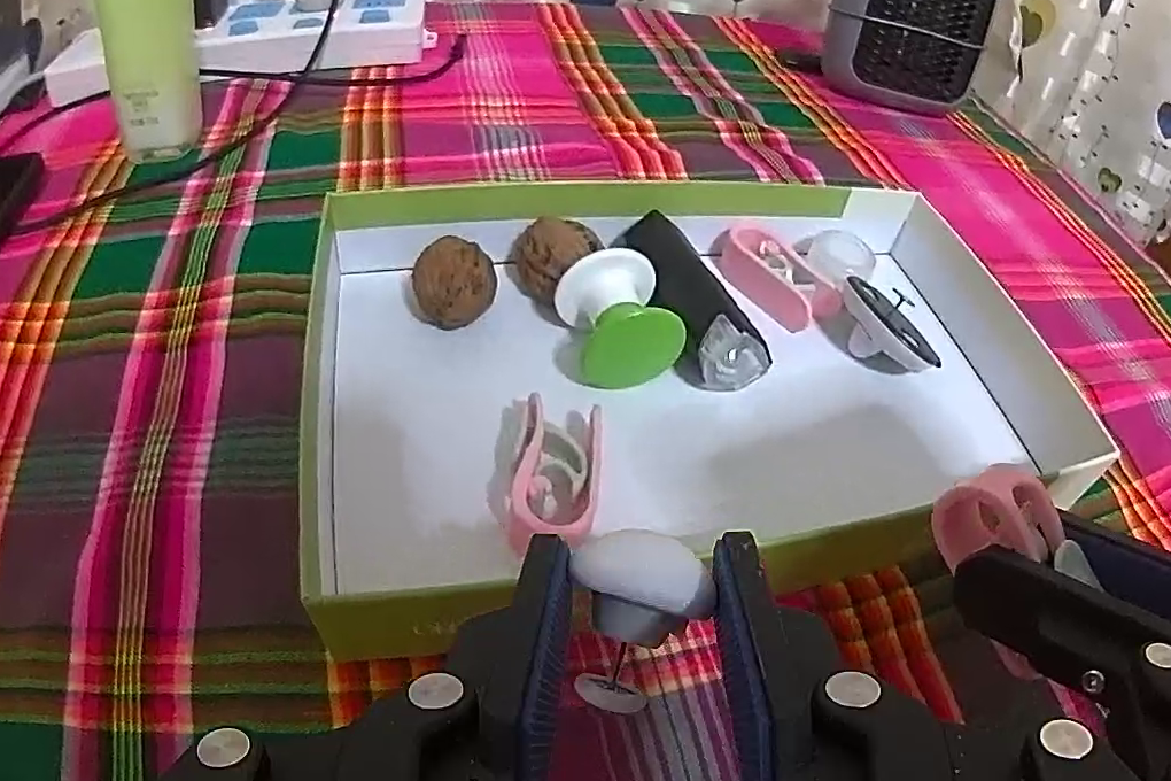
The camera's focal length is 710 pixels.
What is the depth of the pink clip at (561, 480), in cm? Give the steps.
Physical size ~ 2.2 cm
Edges: (513, 471), (598, 487)
Apparent size = sqrt((598 - 513)**2 + (487 - 471)**2) = 86 px
Depth = focal length * physical size / apparent size = 710 * 2.2 / 86 = 18.2 cm
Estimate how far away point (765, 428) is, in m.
0.224
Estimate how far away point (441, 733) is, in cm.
7.1
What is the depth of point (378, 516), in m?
0.178
